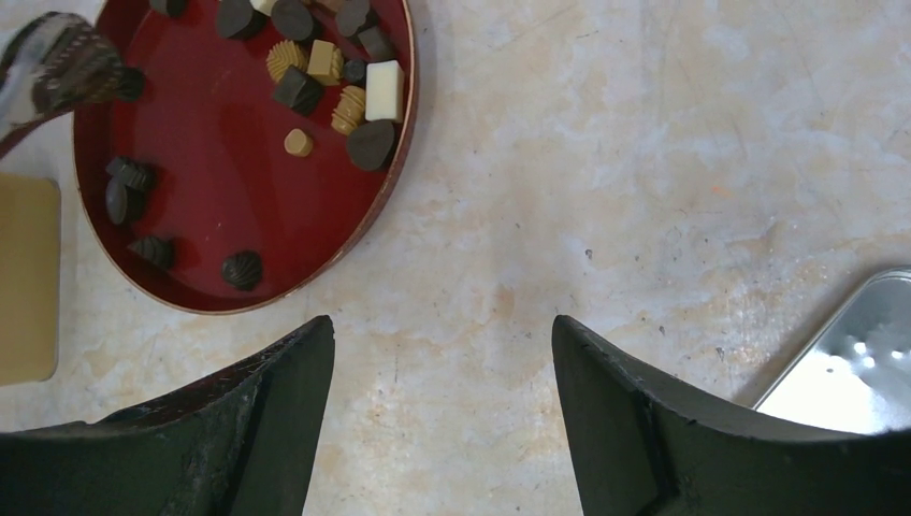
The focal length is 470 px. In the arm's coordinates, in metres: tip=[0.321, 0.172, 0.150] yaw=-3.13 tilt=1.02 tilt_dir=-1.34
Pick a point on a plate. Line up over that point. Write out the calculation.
Plate: pixel (215, 194)
Where the gripper would land: (525, 320)
Gap right in the picture ~ -0.233 m
Gap up in the picture ~ 0.095 m
Picture right, in the arm's axes = (cos(yaw), sin(yaw)) = (cos(-3.13), sin(-3.13)) = (-1.000, -0.012)
Picture up, in the arm's axes = (-sin(yaw), cos(yaw)) = (0.012, -1.000)
Move = gap right * picture right + gap up * picture up = -0.233 * (-1.000, -0.012) + 0.095 * (0.012, -1.000) = (0.234, -0.092) m
New position = tip + move = (0.321, 0.172) + (0.234, -0.092) = (0.555, 0.080) m
Distance to move = sqrt(0.234**2 + (-0.092)**2) = 0.251 m
Lined up before moving (within 0.02 m)? 0.251 >= 0.02, so no
